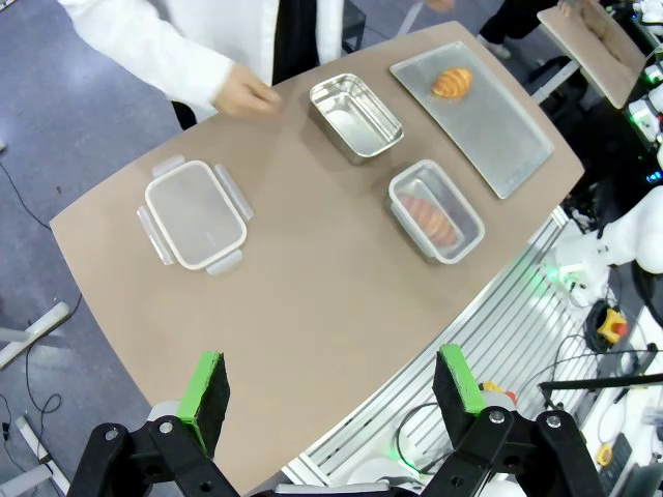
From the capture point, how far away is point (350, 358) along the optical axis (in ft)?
2.044

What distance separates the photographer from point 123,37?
471mm

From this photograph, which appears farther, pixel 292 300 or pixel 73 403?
pixel 73 403

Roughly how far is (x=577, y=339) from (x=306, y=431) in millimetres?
839

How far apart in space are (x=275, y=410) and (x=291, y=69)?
71.7 cm

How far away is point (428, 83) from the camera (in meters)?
0.836

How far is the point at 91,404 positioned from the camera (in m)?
1.242

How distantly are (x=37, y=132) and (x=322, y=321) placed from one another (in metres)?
1.883

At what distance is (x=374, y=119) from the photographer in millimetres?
750

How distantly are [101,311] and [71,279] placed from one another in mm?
1087

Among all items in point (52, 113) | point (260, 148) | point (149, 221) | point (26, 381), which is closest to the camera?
point (149, 221)

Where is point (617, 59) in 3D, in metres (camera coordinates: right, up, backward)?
(1.629, 1.106, -1.471)

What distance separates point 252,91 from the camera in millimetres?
582

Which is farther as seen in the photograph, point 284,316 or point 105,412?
point 105,412

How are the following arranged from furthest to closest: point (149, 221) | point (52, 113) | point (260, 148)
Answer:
point (52, 113) → point (260, 148) → point (149, 221)

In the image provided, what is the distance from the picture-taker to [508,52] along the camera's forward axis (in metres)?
2.243

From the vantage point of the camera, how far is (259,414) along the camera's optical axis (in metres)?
0.565

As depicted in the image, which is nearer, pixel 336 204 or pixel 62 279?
pixel 336 204

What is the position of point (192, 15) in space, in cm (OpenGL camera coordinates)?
(-25.9, 44.5, -56.7)

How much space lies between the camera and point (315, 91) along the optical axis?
0.690 metres

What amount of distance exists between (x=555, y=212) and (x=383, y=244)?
67.8cm

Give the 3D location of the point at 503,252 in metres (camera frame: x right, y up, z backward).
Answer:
(0.374, 0.004, -0.756)

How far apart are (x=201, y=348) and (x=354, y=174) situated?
1.399ft
